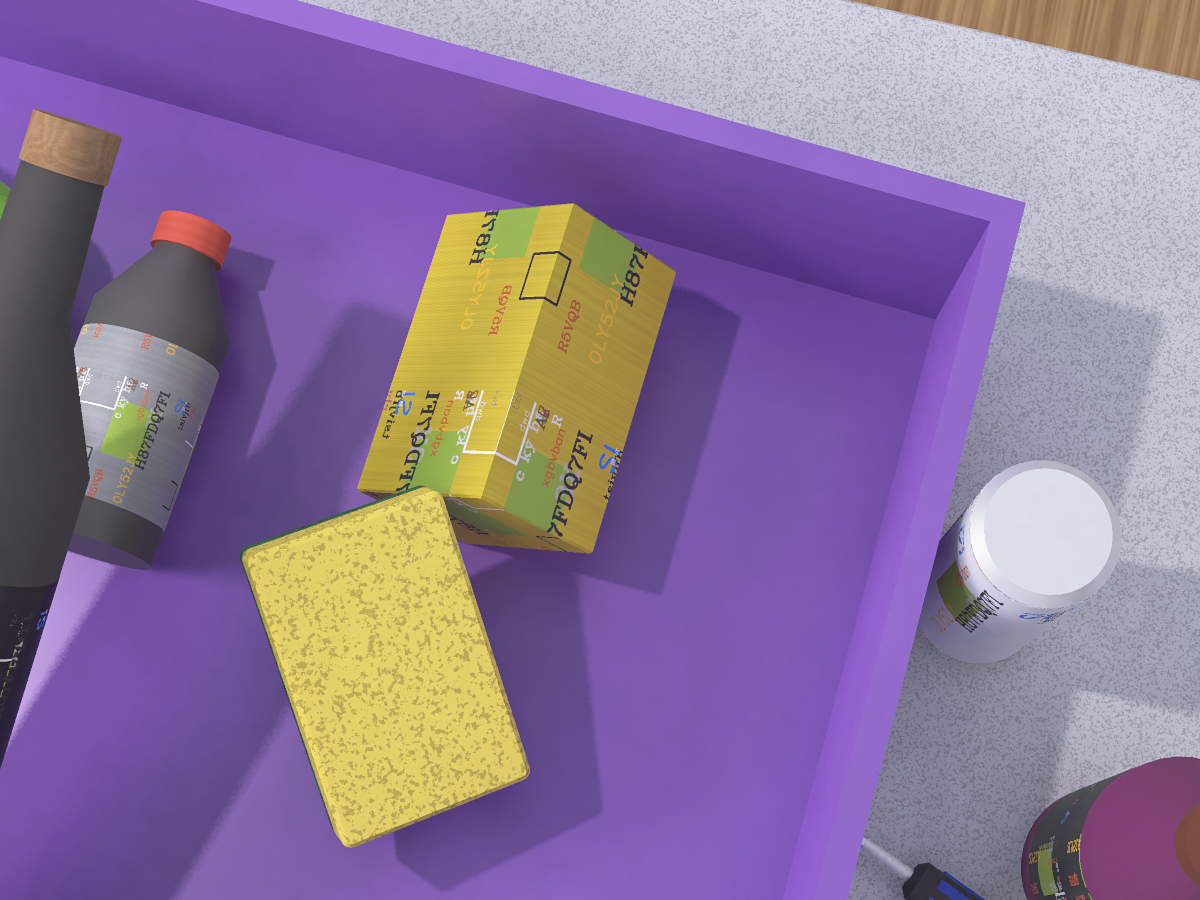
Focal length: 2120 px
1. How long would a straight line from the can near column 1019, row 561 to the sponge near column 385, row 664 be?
229 mm or so.
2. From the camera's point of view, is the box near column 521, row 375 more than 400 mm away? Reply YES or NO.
YES
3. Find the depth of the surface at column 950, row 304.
Around 843 mm.
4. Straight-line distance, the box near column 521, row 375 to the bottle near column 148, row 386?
Close to 151 mm.
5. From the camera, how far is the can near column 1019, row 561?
Around 732 mm.
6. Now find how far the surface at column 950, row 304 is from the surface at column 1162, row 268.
Estimated: 118 mm.
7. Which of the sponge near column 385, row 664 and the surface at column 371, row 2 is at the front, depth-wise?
The sponge near column 385, row 664 is nearer the lens.
